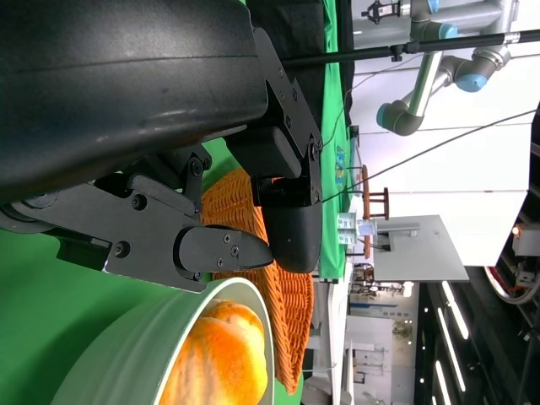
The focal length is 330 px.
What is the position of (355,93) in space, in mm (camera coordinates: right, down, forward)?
(468, -643, 1920)

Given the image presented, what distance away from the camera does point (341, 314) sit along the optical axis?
155.4 cm

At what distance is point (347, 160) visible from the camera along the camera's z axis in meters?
1.377

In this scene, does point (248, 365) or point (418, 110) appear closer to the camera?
point (248, 365)

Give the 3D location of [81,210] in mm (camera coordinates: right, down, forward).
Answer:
(-41, 1, 70)

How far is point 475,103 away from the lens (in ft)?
5.983

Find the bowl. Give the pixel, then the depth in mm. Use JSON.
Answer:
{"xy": [178, 338], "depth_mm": 158}

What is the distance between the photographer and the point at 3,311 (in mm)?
172

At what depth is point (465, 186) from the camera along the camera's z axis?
2.144 meters

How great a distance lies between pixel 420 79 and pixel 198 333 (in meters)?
1.444

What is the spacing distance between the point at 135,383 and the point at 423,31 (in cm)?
152.7

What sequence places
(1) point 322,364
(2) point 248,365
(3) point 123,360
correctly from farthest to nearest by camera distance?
1. (1) point 322,364
2. (2) point 248,365
3. (3) point 123,360

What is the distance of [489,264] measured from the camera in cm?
248.5

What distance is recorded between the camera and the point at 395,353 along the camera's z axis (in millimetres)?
5908

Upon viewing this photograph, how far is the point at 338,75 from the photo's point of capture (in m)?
1.012

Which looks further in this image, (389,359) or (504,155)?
(389,359)

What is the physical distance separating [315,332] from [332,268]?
1.312 ft

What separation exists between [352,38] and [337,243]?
806 millimetres
